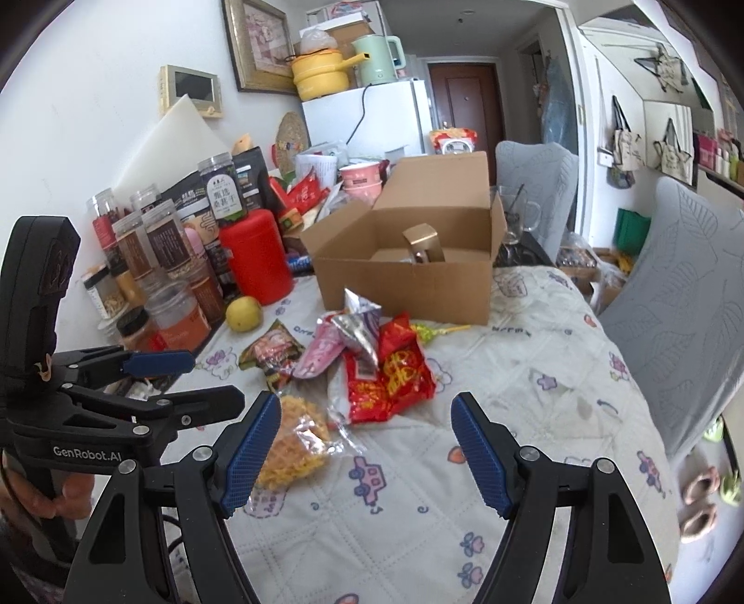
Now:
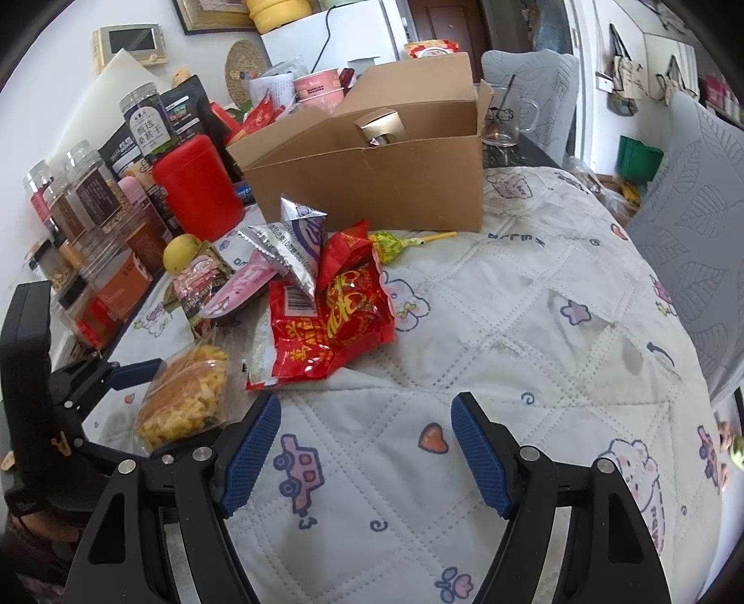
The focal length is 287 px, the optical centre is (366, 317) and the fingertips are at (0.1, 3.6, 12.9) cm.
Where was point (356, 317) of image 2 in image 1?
[410, 383]
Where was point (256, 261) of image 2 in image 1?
[325, 336]
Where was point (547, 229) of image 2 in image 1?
[534, 323]
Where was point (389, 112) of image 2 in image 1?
[430, 230]
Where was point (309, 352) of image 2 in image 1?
[375, 403]
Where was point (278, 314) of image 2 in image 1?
[351, 377]
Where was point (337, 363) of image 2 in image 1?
[394, 411]
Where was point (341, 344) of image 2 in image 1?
[397, 399]
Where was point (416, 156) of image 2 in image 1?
[448, 272]
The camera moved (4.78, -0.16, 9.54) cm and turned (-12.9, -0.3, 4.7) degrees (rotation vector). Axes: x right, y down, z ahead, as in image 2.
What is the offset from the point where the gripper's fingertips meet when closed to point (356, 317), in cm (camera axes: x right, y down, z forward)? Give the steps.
In image 1: (410, 383)
Lens distortion: small
Without the rotation = (410, 383) rotated by (12.9, 0.3, -4.7) degrees = (413, 314)
Shift in x = 413 - 356 = 57 px
Pixels from centre = 413 - 366 = 47 px
Depth = (focal length × move right - pixels from centre × move ahead) / shift = (287 × 4.78 - 47 × 9.54) / 57 = (1371.86 - 448.38) / 57 = 923.48 / 57 = 16.2 cm
Right of the camera = (x - centre x) × depth / focal length = (356 - 366) × 16.2 / 287 = -0.6 cm
Down from the camera = (y - centre y) × depth / focal length = (317 - 317) × 16.2 / 287 = 0.0 cm
From the fingertips = (right, down, depth) - fingertips = (-0.6, 0.0, 16.2) - (0.1, 3.6, 12.9) = (-0.7, -3.6, 3.3) cm
Is that point where the fingertips would close? no
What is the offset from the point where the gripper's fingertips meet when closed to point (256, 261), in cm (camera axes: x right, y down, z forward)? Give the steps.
In image 1: (325, 336)
Lens distortion: too large to triangulate
Depth by eye ≈ 24.1 cm
Right of the camera ≈ -9.9 cm
Down from the camera ≈ -5.0 cm
From the fingertips = (right, down, depth) - fingertips = (-9.9, -5.0, 24.1) - (0.1, 3.6, 12.9) = (-10.0, -8.6, 11.2) cm
Is that point where the fingertips would close? no
